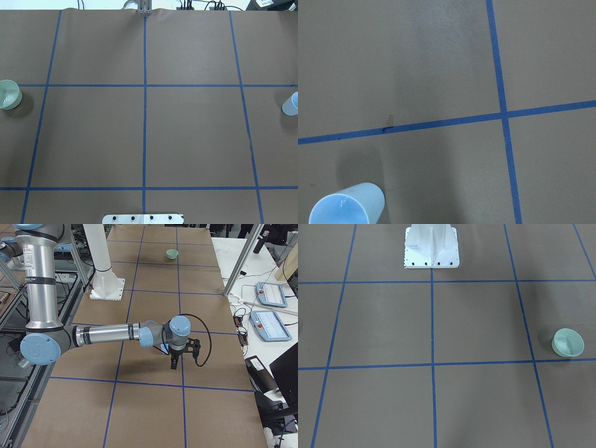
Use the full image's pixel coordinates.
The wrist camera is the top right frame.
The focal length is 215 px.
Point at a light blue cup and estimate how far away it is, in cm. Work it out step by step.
Position in the image: (347, 205)
Opposite edges: (316, 203), (384, 203)
Span in the image = 384 - 316 = 68 px
Physical span ≈ 9.4 cm
Depth = focal length * physical span / span in the image = 215 * 9.4 / 68 = 29.7 cm
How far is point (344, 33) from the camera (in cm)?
34.9
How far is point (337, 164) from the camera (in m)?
0.344
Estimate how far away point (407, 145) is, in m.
0.337
